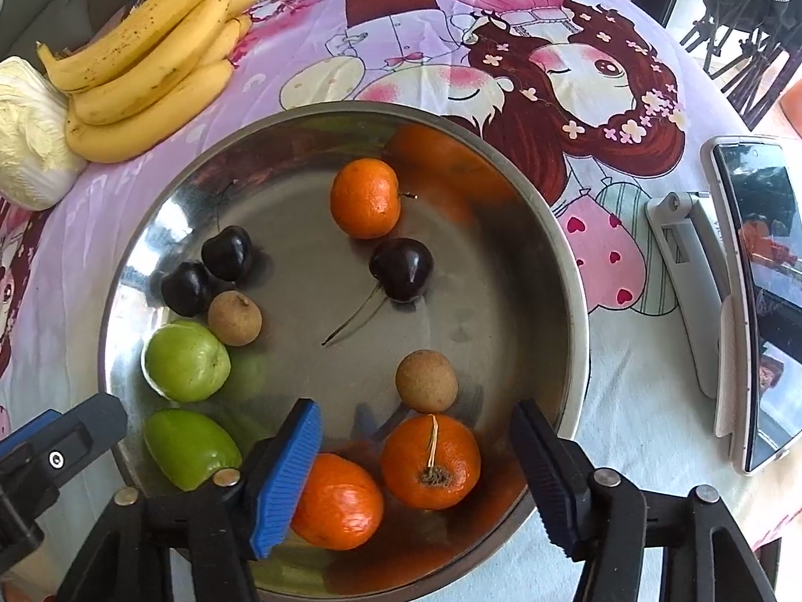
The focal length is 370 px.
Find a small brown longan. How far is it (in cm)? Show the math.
Position in the image: (427, 384)
Edges: (395, 381), (457, 381)
Apparent span = 457 − 395 = 62 px
True span ≈ 2.4 cm
Distance from the camera = focal length × true span / apparent span = 370 × 2.4 / 62 = 14.3 cm
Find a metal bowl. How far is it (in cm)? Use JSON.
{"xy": [503, 303], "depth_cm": 15.6}
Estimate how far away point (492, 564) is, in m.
0.122
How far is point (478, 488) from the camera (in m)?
0.130
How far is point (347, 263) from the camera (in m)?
0.174
